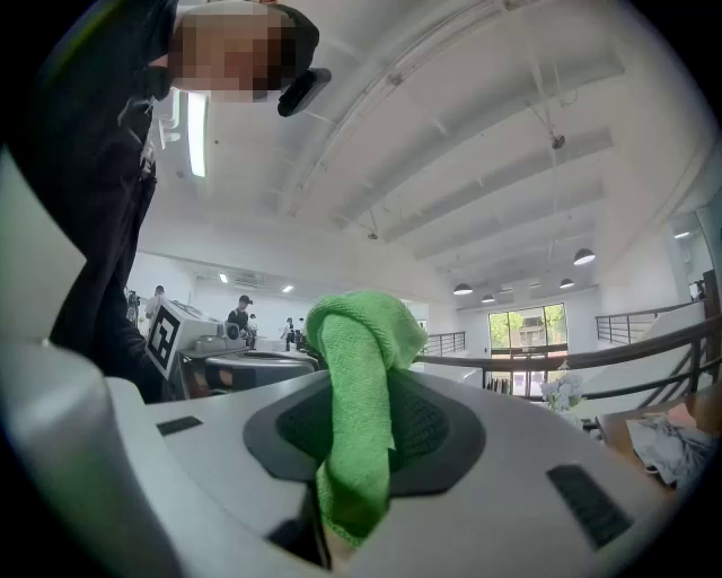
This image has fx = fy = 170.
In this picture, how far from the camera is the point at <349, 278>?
Roughly 11.9 ft
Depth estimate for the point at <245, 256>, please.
Roughly 8.7 ft
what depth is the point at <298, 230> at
Roughly 10.6 ft
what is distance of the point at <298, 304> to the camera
Roughly 14.2 ft
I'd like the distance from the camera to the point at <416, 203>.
Roughly 10.5 ft
